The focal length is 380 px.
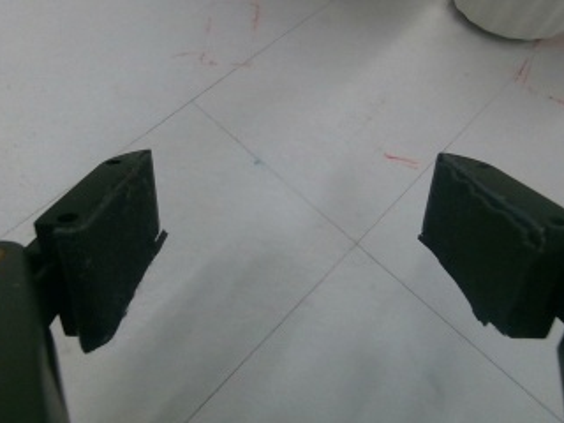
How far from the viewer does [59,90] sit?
16.4 cm

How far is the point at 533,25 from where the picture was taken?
0.173m

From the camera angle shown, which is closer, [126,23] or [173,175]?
[173,175]

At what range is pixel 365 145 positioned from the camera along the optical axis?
159 mm

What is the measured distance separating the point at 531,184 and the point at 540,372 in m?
0.070

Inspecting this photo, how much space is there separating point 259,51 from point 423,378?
5.91 inches

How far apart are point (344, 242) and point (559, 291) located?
0.079 meters

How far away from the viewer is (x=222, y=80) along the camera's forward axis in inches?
6.73

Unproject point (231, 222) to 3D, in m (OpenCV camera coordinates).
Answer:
(-0.019, 0.004, 0.141)

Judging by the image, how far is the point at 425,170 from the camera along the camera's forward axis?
0.508 feet

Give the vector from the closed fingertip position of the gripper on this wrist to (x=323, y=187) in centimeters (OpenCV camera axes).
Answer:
(1.6, -0.5, 4.2)

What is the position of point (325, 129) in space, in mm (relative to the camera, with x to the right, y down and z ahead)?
(18, -34, 162)

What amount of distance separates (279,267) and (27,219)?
0.095 metres

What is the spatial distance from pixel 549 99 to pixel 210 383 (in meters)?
0.182

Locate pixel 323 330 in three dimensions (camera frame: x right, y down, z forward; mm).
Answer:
(13, 39, 126)

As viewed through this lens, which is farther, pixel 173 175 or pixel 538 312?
pixel 173 175

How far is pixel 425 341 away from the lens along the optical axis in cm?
12.6

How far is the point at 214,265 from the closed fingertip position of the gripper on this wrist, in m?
0.043

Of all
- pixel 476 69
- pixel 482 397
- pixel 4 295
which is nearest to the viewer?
pixel 4 295

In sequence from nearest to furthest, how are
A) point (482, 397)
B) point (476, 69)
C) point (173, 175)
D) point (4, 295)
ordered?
point (4, 295)
point (482, 397)
point (173, 175)
point (476, 69)

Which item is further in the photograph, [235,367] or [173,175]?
[173,175]

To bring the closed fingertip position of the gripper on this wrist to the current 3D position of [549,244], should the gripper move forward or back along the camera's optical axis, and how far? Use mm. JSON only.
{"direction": "back", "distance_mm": 47}

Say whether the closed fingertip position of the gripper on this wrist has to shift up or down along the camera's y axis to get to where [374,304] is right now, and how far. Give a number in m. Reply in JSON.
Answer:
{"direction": "down", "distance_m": 0.036}

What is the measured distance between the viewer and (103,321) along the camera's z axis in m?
0.078

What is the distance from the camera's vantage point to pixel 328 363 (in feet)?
0.400

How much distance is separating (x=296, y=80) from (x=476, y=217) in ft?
0.395

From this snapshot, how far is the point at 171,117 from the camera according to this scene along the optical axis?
0.161 metres
